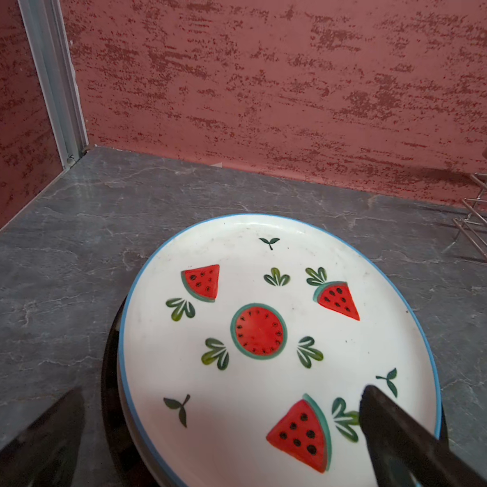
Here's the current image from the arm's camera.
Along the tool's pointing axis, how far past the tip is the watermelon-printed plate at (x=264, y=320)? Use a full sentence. Measured along the approach axis, the fingertips are short of the watermelon-printed plate at (x=264, y=320) by 9.5 cm.
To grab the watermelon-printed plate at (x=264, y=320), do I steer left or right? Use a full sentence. With the gripper as reference, the watermelon-printed plate at (x=264, y=320) sits to the right.
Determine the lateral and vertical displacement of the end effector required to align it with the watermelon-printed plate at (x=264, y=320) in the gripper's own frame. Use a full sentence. To center the watermelon-printed plate at (x=264, y=320) on the tool axis, the gripper moves 3.1 cm right and 5.0 cm down.
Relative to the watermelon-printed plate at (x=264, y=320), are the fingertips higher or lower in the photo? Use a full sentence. The fingertips are lower in the photo.
